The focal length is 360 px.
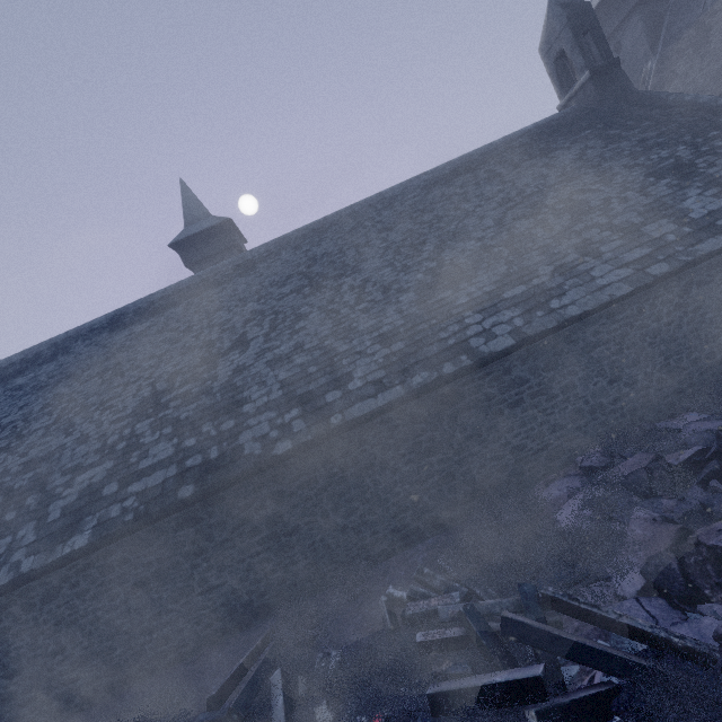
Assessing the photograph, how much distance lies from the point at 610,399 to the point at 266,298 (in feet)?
30.3

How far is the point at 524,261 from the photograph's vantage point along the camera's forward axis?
8797 millimetres

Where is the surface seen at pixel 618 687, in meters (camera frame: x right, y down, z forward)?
(2.44, 3.09, 3.41)

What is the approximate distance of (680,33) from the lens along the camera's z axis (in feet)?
55.9

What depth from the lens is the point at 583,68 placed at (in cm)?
1334

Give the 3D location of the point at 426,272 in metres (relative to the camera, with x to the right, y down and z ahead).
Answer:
(1.74, -2.34, 9.53)

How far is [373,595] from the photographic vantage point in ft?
21.2

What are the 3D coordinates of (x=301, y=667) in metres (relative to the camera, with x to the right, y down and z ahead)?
(-0.82, 4.25, 5.01)

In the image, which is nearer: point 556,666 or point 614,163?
point 556,666

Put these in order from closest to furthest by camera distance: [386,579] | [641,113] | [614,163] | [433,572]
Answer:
[433,572] → [386,579] → [614,163] → [641,113]

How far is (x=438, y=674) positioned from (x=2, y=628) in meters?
8.30

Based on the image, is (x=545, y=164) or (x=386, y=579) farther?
(x=545, y=164)

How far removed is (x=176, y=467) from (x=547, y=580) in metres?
6.89

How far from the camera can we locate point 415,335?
320 inches

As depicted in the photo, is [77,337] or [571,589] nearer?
[571,589]

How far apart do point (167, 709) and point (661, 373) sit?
1082 cm

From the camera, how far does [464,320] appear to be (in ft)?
26.3

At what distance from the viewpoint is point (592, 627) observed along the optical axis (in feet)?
13.7

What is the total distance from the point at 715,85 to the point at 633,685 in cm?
2160

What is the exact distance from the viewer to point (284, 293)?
1089 centimetres

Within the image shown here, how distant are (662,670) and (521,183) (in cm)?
1173

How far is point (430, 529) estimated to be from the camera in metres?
7.33

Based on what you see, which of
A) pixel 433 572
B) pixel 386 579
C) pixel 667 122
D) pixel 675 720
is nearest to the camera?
pixel 675 720
